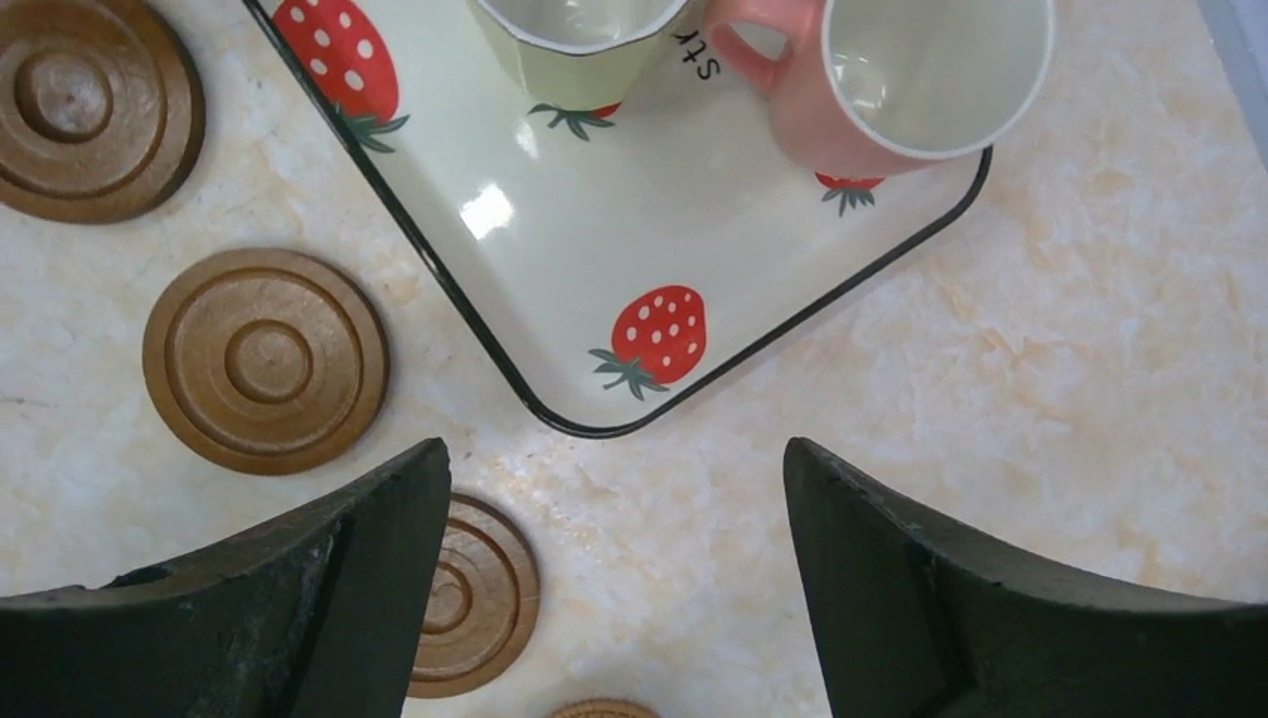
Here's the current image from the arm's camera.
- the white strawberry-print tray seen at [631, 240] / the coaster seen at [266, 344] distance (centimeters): 18.3
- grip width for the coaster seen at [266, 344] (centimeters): 11.1
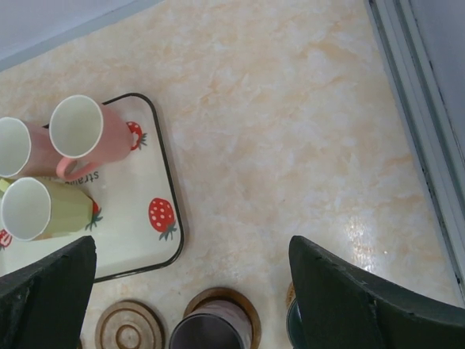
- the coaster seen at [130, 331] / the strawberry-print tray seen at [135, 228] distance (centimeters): 15.2
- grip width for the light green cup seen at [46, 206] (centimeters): 7.4
